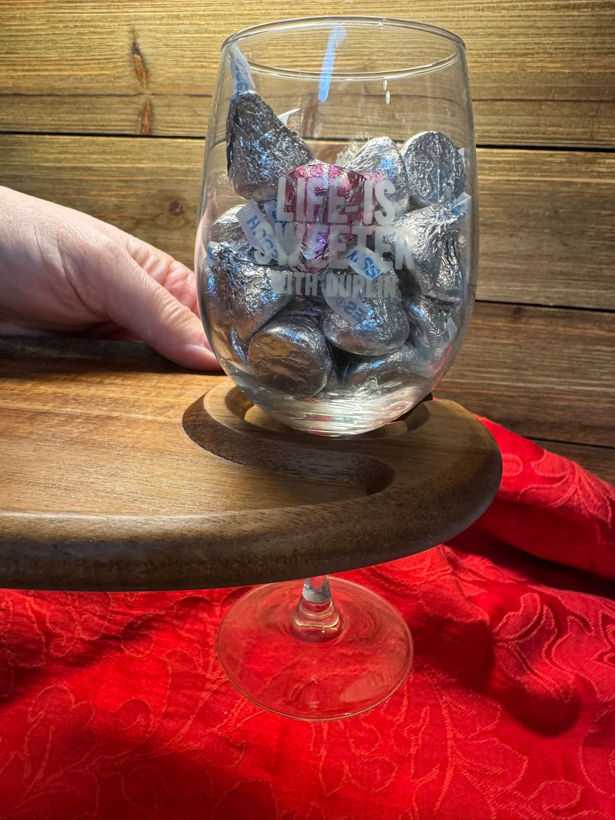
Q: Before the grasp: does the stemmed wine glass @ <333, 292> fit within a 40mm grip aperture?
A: no
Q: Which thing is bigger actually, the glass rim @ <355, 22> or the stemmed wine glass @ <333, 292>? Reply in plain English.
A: That's the stemmed wine glass.
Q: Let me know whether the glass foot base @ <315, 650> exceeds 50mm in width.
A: yes
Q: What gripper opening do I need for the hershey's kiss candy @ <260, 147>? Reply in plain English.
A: 20mm, roughly.
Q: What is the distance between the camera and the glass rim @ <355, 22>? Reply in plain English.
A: The glass rim @ <355, 22> sits about 284mm away.
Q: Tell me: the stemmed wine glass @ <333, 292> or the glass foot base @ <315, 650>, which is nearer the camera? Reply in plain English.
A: The stemmed wine glass, I think.
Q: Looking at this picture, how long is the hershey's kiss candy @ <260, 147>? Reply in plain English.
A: Estimated 29mm.
